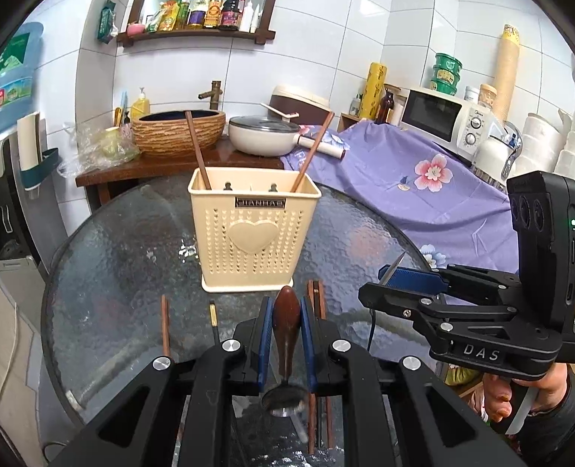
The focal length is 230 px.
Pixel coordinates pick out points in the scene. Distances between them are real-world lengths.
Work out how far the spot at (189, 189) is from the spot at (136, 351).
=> 20.3 centimeters
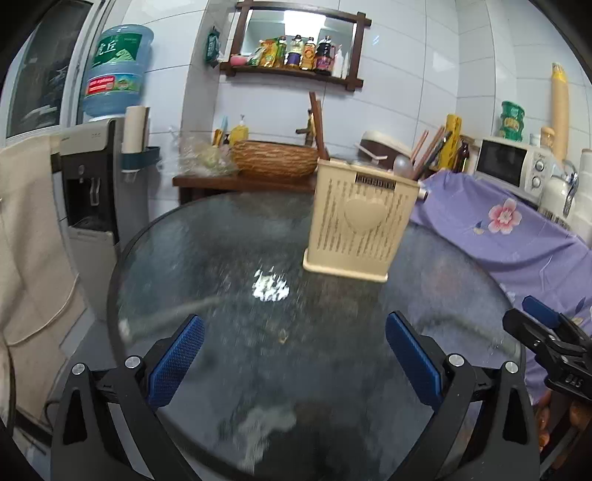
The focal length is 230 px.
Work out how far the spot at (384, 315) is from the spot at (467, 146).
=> 117.5 centimeters
